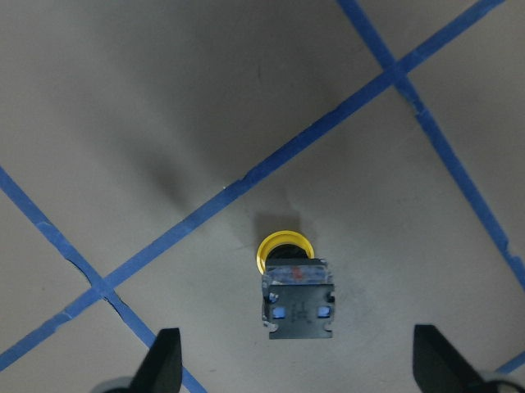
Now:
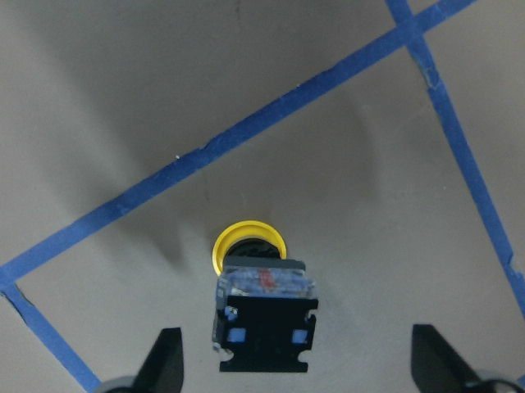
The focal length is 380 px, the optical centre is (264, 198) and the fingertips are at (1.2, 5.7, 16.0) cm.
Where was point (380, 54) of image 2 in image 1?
[373, 93]
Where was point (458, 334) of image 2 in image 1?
[469, 311]
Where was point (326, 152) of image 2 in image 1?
[338, 173]
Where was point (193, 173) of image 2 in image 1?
[236, 199]
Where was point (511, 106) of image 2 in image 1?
[489, 121]
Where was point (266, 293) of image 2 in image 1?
[297, 282]
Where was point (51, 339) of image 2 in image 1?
[141, 331]
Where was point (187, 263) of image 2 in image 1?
[238, 266]
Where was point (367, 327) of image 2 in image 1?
[388, 310]
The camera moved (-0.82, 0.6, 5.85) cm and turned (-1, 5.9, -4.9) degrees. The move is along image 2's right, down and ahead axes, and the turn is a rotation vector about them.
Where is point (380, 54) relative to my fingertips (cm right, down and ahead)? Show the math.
Same point in image 1: (373, 93)
Lens distortion: small
Without the rotation = (373, 93) rotated by (1, -5.9, 4.9) degrees = (341, 96)
Parallax in y = 96 - 54 = 42 px
Pixels from centre = 96 - 198 = -102 px
Depth = (focal length * move down - pixels from centre * move ahead) / parallax = (380 * 0.6 - (-102) * 5.85) / 42 = (228 - (-596.7)) / 42 = 824.7 / 42 = 19.6 cm
Right of the camera = (x - centre x) * depth / focal length = (380 - 264) * 19.6 / 380 = 6.0 cm
Down from the camera = (y - centre y) * depth / focal length = (54 - 198) * 19.6 / 380 = -7.4 cm
From the fingertips = (right, down, depth) - fingertips = (6.0, -7.4, 19.6) - (1.2, 5.7, 16.0) = (4.8, -13.1, 3.6) cm
Between the fingers? no
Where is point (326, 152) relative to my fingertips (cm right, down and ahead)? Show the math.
Same point in image 1: (338, 173)
Lens distortion: small
Without the rotation = (338, 173) rotated by (1, -5.9, 4.9) degrees = (300, 171)
Parallax in x = 300 - 326 = -26 px
Pixels from centre = 300 - 264 = 36 px
Depth = (focal length * move right - pixels from centre * move ahead) / parallax = (380 * (-0.82) - 36 * 5.85) / (-26) = (-311.6 - 210.6) / (-26) = -522.2 / (-26) = 20.1 cm
Right of the camera = (x - centre x) * depth / focal length = (326 - 264) * 20.1 / 380 = 3.3 cm
Down from the camera = (y - centre y) * depth / focal length = (152 - 198) * 20.1 / 380 = -2.4 cm
From the fingertips = (right, down, depth) - fingertips = (3.3, -2.4, 20.1) - (1.2, 5.7, 16.0) = (2.1, -8.1, 4.1) cm
Between the fingers? no
